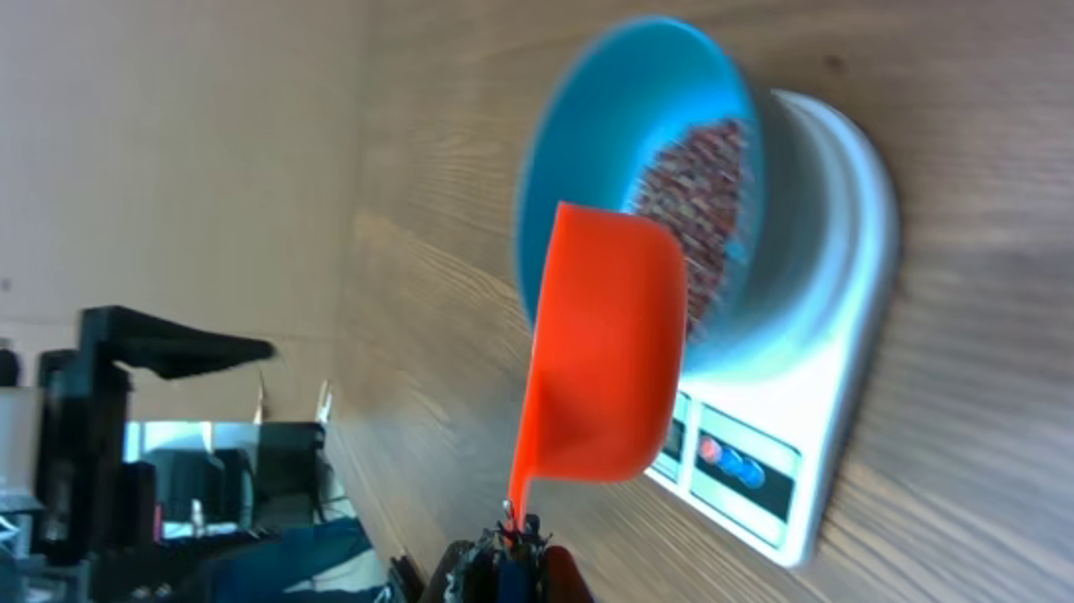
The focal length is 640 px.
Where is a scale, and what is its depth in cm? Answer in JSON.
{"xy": [763, 406], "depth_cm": 31.1}
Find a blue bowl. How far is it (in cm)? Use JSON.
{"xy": [655, 81], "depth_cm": 31.9}
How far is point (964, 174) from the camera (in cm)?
25.8
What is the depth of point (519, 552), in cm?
8.5
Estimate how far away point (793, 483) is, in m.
0.298
